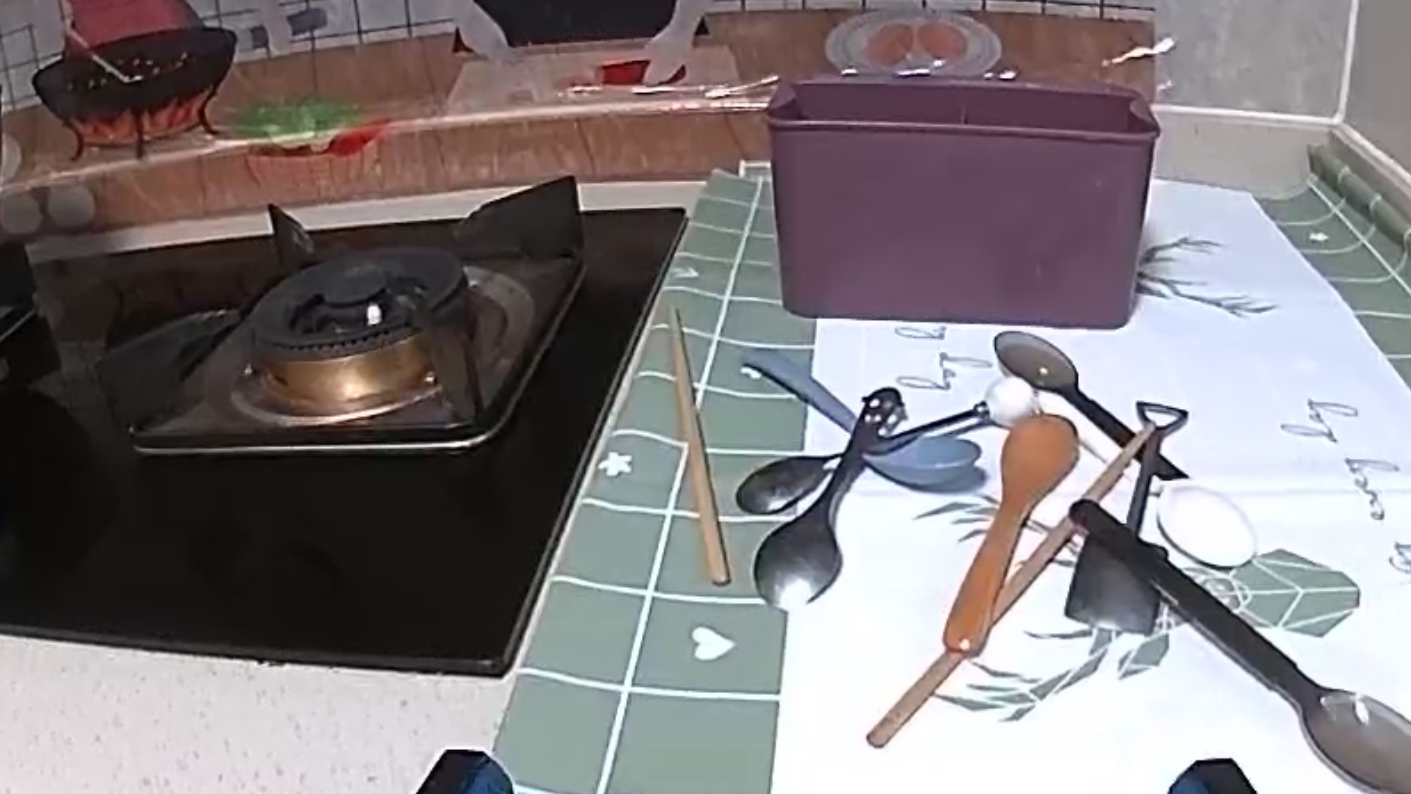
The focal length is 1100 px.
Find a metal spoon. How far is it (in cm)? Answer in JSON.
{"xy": [796, 561], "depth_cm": 39.1}
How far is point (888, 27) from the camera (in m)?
0.701
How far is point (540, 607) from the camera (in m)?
0.376
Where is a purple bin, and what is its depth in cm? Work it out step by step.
Location: (943, 200)
Edge pixels: (776, 191), (1142, 209)
Apparent size = √((1142 − 776)² + (209 − 191)²) = 366 px
Real size ≈ 18.0 cm
Distance from the camera = focal length × real size / apparent size = 1100 × 18.0 / 366 = 54.1 cm
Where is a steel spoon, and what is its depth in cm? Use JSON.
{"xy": [1360, 737], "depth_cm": 30.3}
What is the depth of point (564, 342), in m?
0.535
